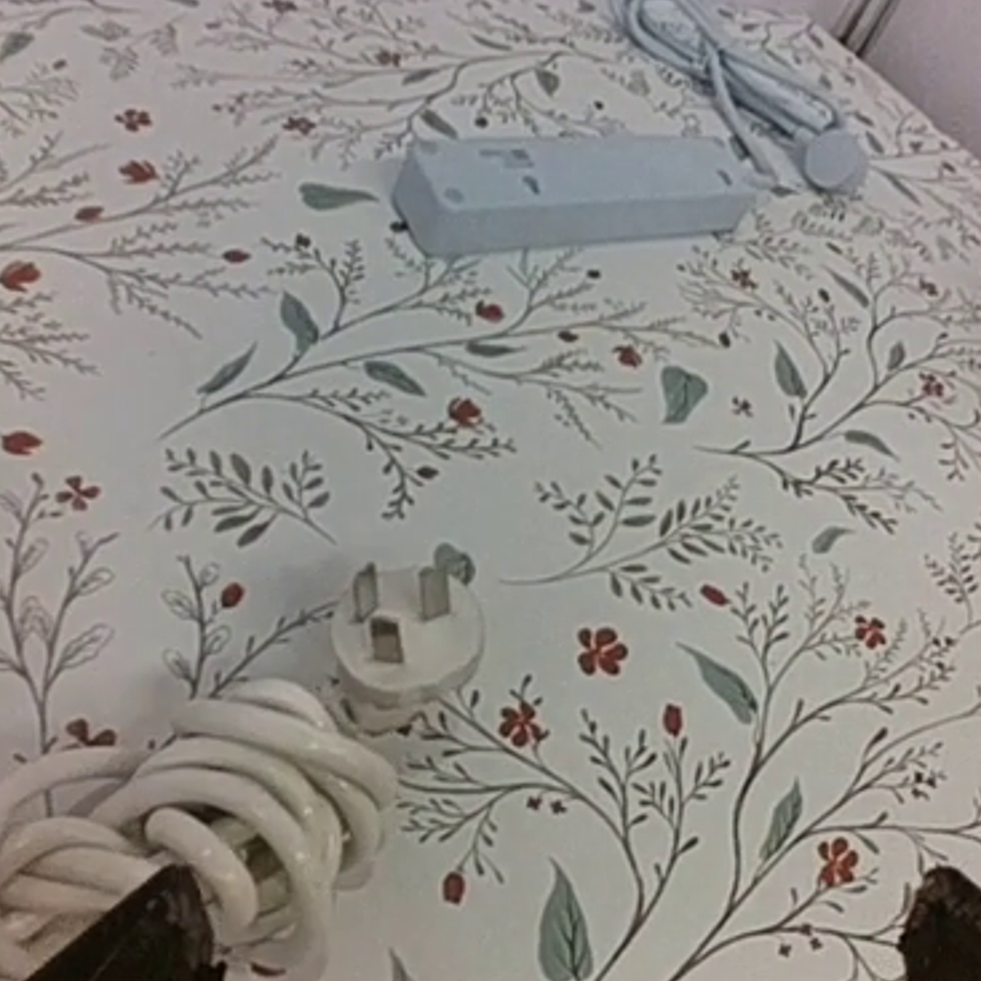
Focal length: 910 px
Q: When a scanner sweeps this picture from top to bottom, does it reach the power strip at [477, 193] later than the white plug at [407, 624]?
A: no
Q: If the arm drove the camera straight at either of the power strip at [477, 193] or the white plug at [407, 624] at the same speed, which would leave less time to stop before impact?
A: the white plug
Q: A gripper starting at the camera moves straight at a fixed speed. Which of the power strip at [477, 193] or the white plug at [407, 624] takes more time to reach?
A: the power strip
